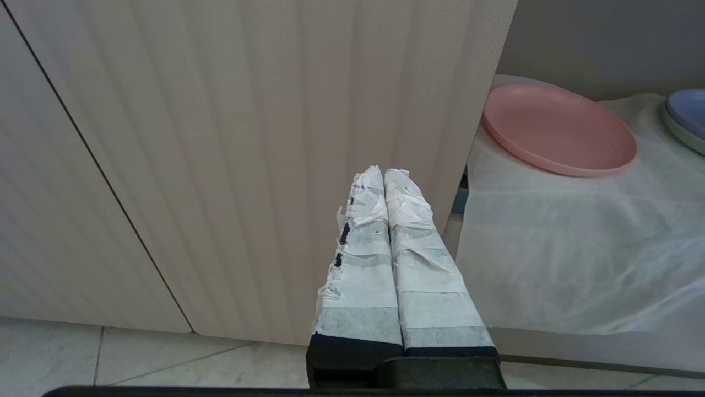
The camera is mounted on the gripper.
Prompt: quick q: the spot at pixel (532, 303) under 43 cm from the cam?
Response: No

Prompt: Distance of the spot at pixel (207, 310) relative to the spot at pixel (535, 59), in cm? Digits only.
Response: 71.2

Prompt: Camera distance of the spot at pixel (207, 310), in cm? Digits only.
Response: 60.4

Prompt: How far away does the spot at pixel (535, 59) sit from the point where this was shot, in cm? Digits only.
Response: 63.0

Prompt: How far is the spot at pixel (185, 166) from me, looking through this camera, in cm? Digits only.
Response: 38.8

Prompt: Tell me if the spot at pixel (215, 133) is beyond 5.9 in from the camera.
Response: Yes

